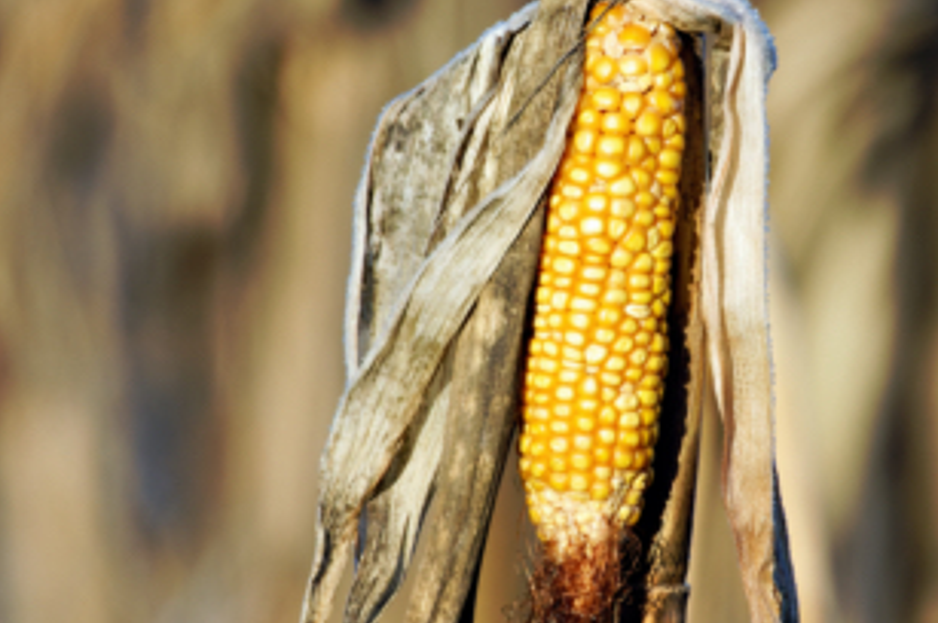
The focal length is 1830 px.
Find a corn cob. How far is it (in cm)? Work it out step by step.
Position in the image: (603, 285)
Endpoints: (572, 542), (640, 16)
Size in pixels = sqrt((640 - 572)^2 + (542 - 16)^2) = 530 px
Actual size ≈ 15.2 cm
Distance = focal length * actual size / size in pixels = 1830 * 15.2 / 530 = 52.5 cm
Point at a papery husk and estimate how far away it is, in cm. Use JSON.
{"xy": [414, 380], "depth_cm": 53.9}
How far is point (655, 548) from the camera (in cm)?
54.4
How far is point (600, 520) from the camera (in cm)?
52.9
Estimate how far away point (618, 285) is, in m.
0.52
